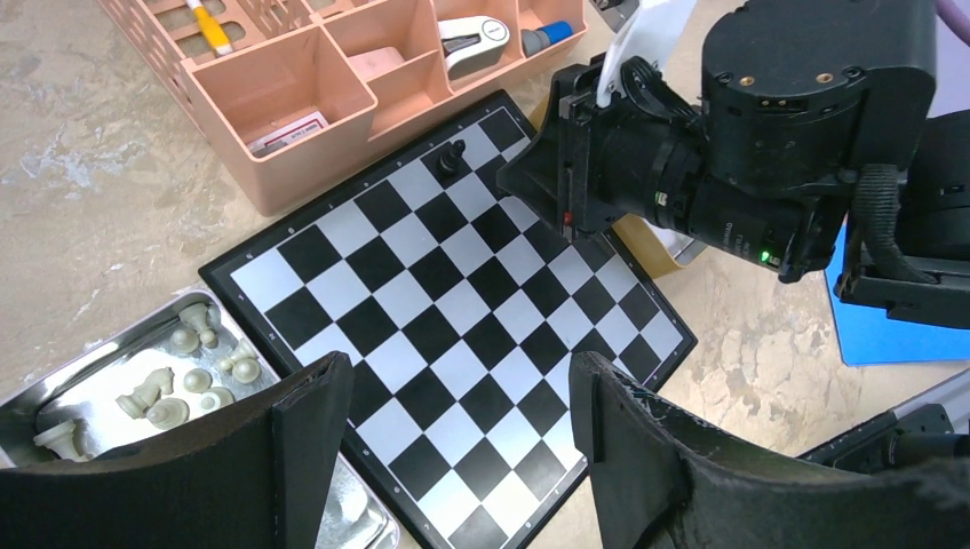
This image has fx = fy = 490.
> tool tip to the silver tray at pixel (76, 394), distance please
around 10.5 inches
> how far is the board at pixel (412, 275) off the gripper centerline, left or right?
2.0 inches to the left
> Would the hand remain short of the board at pixel (412, 275) following a 3.4 inches forward move along its axis? Answer yes or no.
yes
